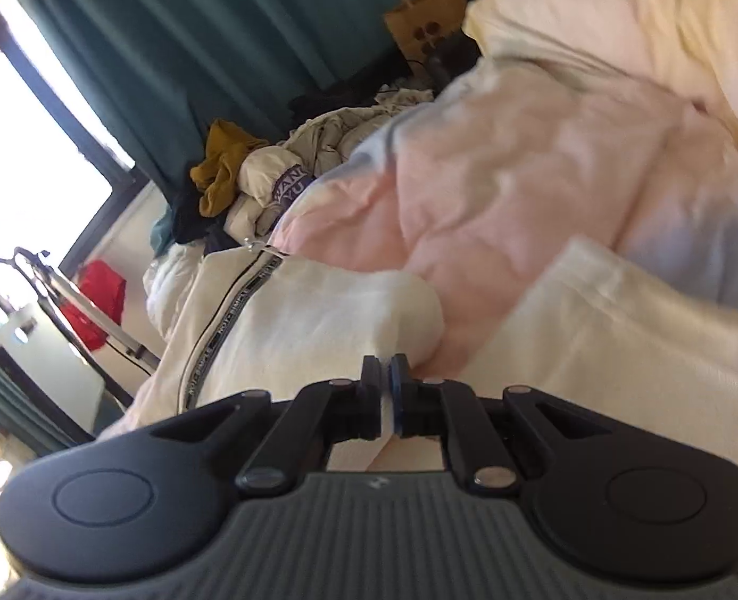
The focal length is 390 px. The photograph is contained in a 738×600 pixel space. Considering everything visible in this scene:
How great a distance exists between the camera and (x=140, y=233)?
1294mm

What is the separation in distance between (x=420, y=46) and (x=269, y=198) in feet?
2.560

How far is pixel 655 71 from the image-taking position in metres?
0.236

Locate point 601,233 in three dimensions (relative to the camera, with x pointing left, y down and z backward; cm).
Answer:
(-13.6, -3.7, -20.3)

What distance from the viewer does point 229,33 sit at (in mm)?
1091

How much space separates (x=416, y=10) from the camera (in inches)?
41.28

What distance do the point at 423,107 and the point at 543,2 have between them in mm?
204

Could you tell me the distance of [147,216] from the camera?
4.221 ft

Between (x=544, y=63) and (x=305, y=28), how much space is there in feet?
3.880

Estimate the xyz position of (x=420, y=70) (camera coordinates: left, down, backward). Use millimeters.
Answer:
(-176, -791, -1205)

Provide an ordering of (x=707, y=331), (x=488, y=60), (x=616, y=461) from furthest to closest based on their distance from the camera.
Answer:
(x=488, y=60) → (x=707, y=331) → (x=616, y=461)

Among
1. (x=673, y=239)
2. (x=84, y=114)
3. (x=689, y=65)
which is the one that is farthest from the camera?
(x=84, y=114)

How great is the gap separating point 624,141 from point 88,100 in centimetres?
140.2

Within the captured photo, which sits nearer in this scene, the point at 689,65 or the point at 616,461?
the point at 616,461

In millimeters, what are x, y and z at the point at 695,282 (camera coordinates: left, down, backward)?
(-164, -5, -150)

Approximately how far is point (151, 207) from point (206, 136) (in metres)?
0.346

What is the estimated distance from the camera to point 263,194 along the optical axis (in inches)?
35.71

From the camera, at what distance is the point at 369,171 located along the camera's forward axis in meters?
0.386

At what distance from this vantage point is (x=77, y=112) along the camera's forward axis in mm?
1129

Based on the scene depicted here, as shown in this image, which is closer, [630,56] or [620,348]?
[620,348]

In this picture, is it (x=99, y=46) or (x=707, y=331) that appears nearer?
(x=707, y=331)

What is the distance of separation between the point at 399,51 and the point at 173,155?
889 millimetres

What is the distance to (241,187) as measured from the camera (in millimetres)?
948
